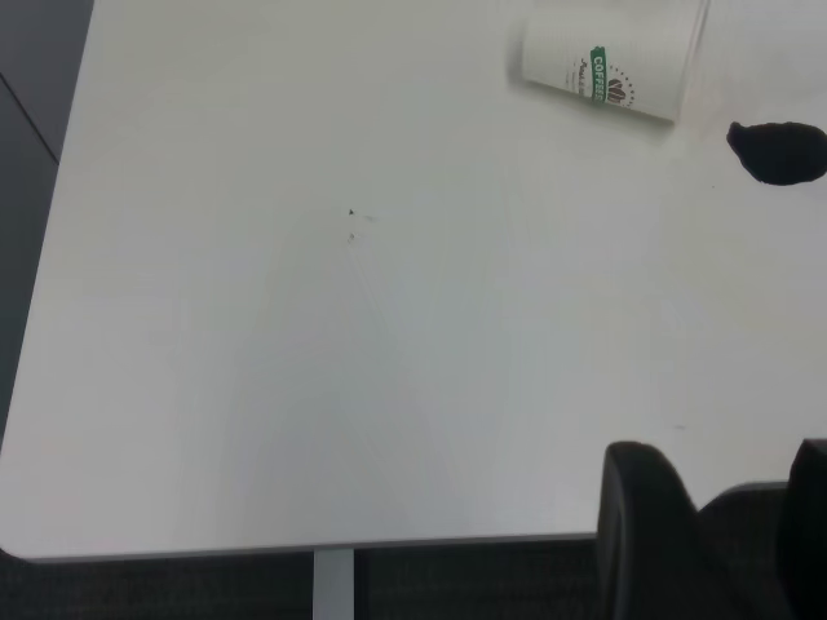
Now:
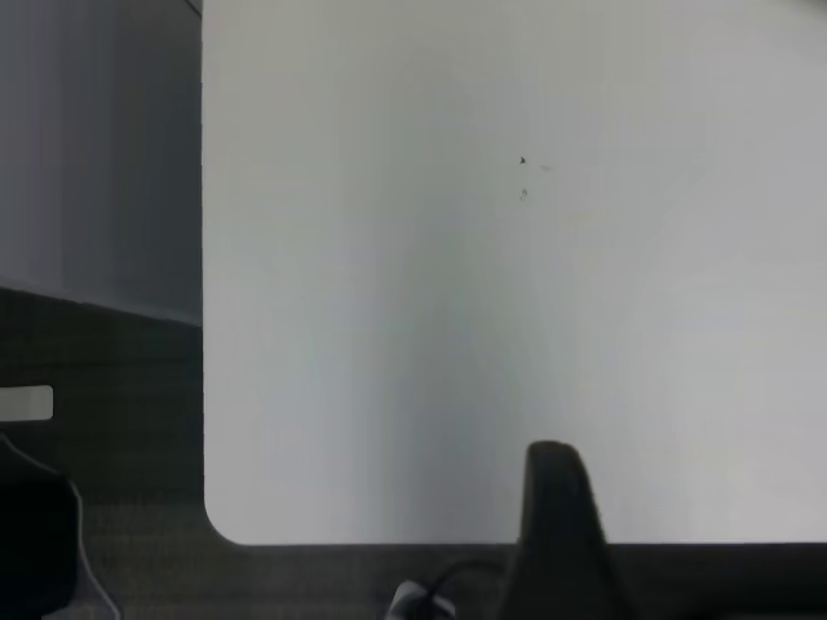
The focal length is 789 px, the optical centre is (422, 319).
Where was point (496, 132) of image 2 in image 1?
[334, 189]
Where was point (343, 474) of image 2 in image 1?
[147, 478]
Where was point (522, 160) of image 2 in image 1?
[350, 212]
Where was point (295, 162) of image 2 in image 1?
[146, 200]
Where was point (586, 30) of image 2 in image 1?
[412, 124]
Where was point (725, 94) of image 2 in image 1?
[520, 175]
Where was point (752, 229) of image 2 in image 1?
[543, 270]
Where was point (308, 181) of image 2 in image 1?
[156, 216]
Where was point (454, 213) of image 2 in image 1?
[290, 247]
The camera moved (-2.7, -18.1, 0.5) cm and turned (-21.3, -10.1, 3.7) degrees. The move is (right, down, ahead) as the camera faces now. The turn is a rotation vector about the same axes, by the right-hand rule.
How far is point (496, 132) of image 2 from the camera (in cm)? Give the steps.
In image 1: (334, 189)
Lens distortion: small
Without the rotation = (334, 189) rotated by (21.3, 10.1, -3.7) degrees = (453, -145)
Parallax in y = -145 - 132 = -277 px
Pixels from centre = -145 - 319 = -464 px
Depth = (focal length · move down - pixels from centre · move ahead) / parallax = (789 · (-18.1) - (-464) · 0.5) / (-277) = (-14280.9 - (-232)) / (-277) = -14048.9 / (-277) = 50.7 cm
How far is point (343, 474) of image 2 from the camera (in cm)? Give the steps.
In image 1: (147, 478)
Lens distortion: small
Without the rotation = (147, 478) rotated by (21.3, 10.1, -3.7) degrees = (299, 192)
Parallax in y = 192 - 474 = -282 px
Pixels from centre = 192 - 319 = -127 px
Depth = (focal length · move down - pixels from centre · move ahead) / parallax = (789 · (-18.1) - (-127) · 0.5) / (-282) = (-14280.9 - (-63.5)) / (-282) = -14217.4 / (-282) = 50.4 cm
